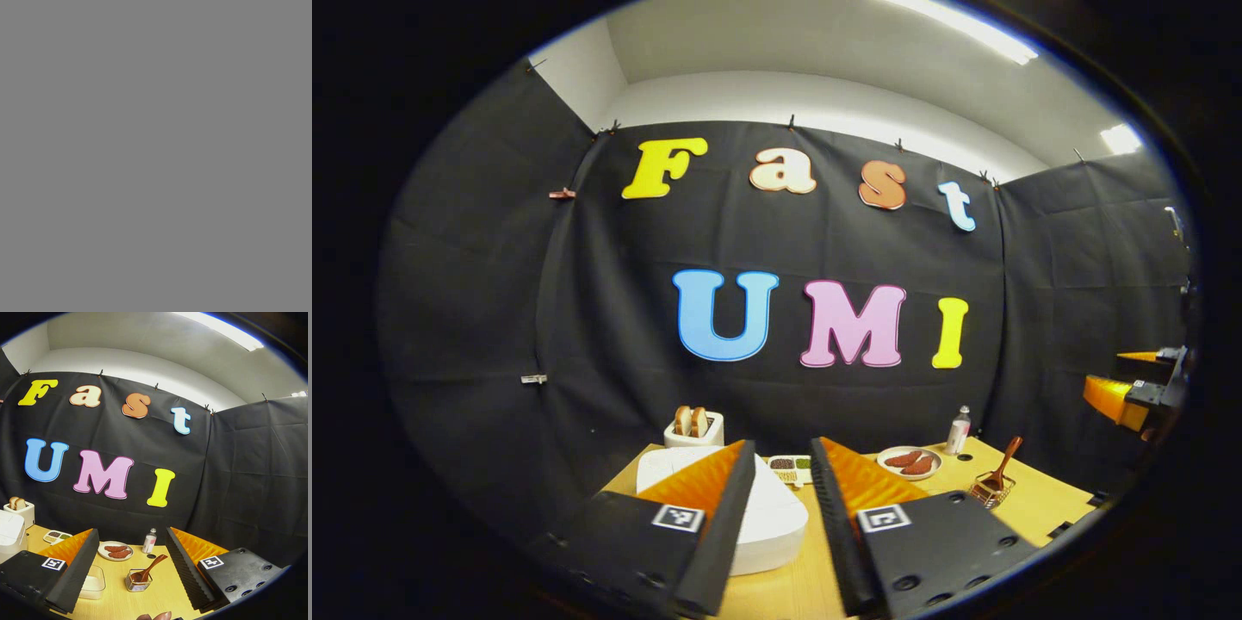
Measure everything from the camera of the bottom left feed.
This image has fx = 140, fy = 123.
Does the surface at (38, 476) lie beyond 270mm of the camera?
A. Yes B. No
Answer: A. Yes
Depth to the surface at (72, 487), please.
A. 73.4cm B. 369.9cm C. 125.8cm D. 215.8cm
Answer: A. 73.4cm
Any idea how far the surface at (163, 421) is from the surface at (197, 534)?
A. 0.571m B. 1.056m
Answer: B. 1.056m
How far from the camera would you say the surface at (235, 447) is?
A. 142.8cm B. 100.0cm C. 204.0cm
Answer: B. 100.0cm
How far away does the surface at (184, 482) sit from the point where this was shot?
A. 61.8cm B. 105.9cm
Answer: B. 105.9cm
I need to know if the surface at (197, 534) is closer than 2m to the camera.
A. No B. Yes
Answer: B. Yes
